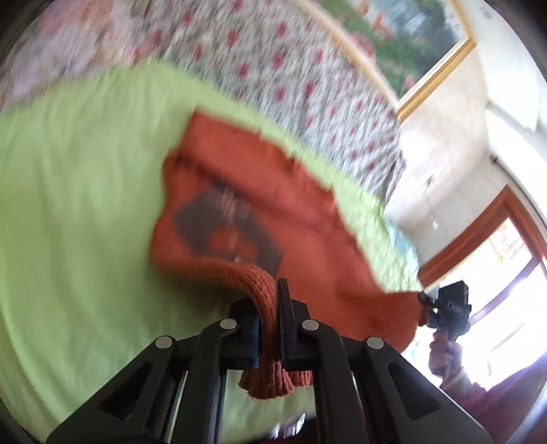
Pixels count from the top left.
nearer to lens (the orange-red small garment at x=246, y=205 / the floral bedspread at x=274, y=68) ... the orange-red small garment
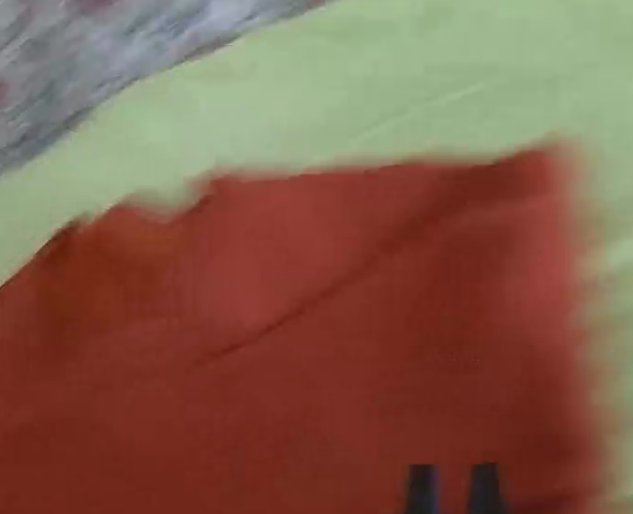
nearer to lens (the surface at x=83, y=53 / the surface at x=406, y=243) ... the surface at x=406, y=243
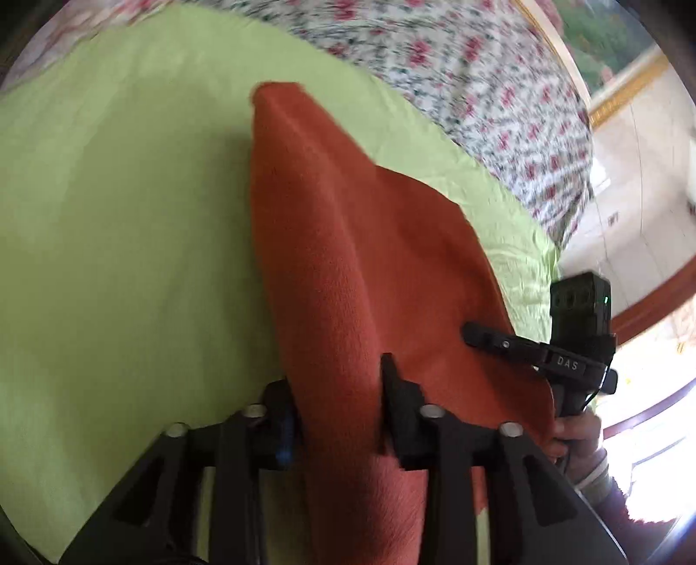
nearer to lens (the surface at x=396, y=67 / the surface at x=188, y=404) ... the surface at x=188, y=404
